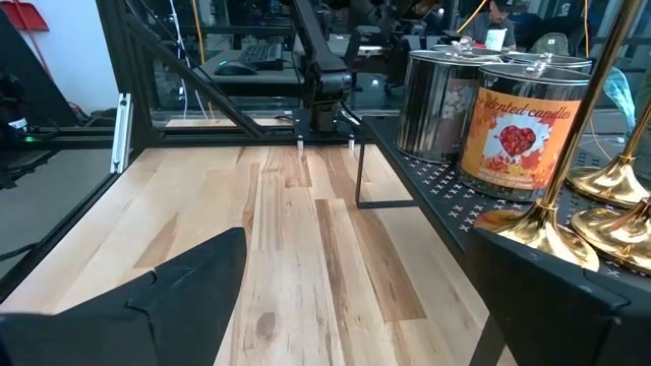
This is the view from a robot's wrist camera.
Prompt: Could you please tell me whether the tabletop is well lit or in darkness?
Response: The tabletop is well lit.

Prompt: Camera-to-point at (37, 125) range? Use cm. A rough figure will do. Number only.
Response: 65

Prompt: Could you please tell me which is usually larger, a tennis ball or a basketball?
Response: A basketball is usually larger than a tennis ball.

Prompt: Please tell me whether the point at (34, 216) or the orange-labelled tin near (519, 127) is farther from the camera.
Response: point at (34, 216)

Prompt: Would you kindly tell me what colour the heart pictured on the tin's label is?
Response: The heart on the label is red.

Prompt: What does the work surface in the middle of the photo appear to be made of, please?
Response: It appears to be made of wood, with planks of varying tones.

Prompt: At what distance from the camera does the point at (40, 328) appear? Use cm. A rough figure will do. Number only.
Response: 4

